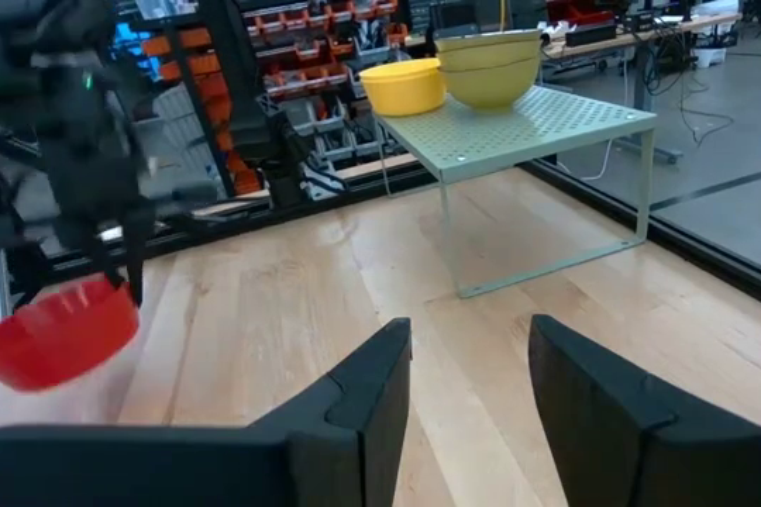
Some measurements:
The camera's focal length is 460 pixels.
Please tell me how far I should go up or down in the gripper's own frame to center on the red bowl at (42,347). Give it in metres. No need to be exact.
down: 0.12 metres

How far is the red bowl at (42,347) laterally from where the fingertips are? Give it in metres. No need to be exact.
left: 0.28 metres

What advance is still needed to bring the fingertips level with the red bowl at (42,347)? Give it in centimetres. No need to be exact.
18 centimetres

